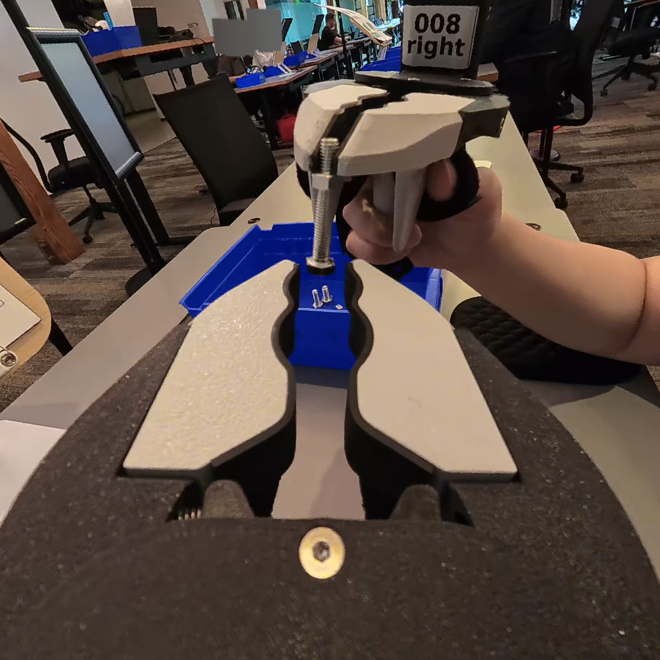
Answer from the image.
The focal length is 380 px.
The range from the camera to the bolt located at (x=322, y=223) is 12.1 centimeters.
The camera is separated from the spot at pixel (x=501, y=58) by 163.2 centimeters.
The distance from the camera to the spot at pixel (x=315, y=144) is 11.2 centimeters.
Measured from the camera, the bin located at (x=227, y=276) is 53.3 centimeters away.
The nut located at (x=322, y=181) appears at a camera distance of 11.1 centimeters.
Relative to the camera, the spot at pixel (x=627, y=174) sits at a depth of 217.4 centimeters.
